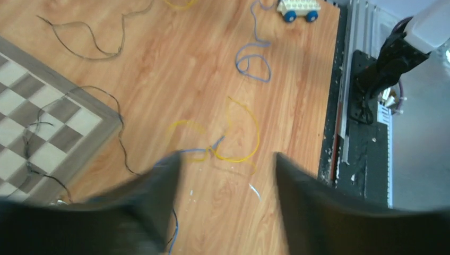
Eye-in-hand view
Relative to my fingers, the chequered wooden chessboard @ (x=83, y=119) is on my left.
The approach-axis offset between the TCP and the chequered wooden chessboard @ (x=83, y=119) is 13.4 cm.
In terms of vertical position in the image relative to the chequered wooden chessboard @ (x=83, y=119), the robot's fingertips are further down.
